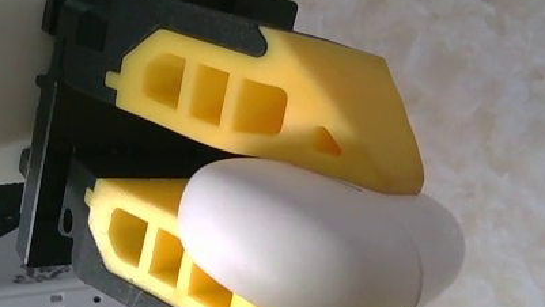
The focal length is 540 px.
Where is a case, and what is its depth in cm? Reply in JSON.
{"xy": [317, 239], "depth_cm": 7.5}
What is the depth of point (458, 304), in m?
0.42
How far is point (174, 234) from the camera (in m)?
0.11
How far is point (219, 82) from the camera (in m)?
0.11
